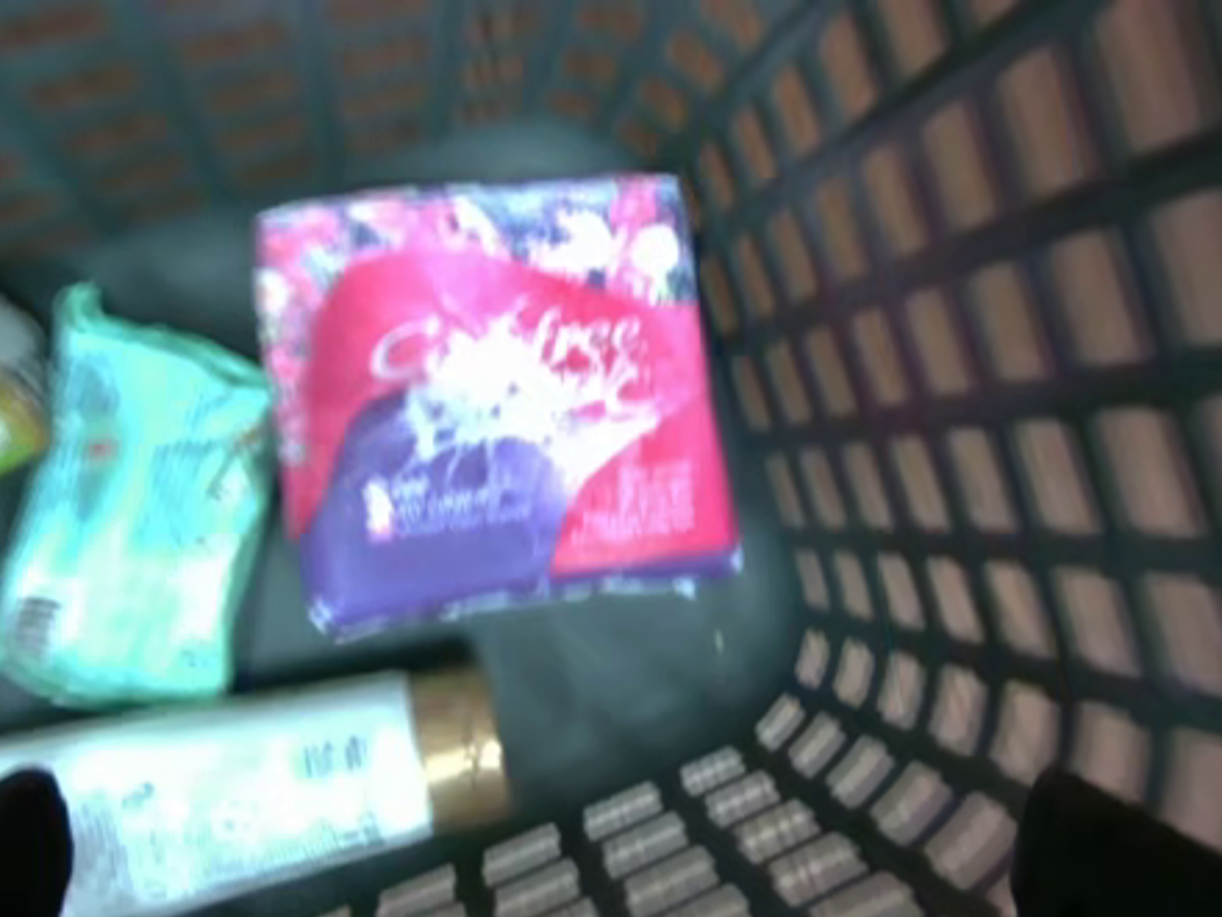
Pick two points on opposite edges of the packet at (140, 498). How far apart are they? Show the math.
Actual size ≈ 11.8 cm
Edge pixels: (84, 703), (186, 336)
Size in pixels = √((186 − 84)² + (703 − 336)²) = 381 px
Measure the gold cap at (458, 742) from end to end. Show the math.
Actual size ≈ 4.7 cm
Edge pixels: (443, 671), (476, 823)
Size in pixels = √((476 − 443)² + (823 − 671)²) = 156 px
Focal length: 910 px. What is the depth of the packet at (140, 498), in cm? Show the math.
Depth = focal length × actual size / size in pixels = 910 × 11.8 / 381 = 28.2 cm
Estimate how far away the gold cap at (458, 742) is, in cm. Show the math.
Depth = focal length × actual size / size in pixels = 910 × 4.7 / 156 = 27.4 cm
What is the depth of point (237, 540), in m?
0.281
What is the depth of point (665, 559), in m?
0.266
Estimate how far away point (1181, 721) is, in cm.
17.9
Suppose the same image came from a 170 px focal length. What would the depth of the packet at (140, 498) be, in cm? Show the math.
Depth = focal length × actual size / size in pixels = 170 × 11.8 / 381 = 5.3 cm
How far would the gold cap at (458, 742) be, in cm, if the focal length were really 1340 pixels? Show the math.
Depth = focal length × actual size / size in pixels = 1340 × 4.7 / 156 = 40.4 cm
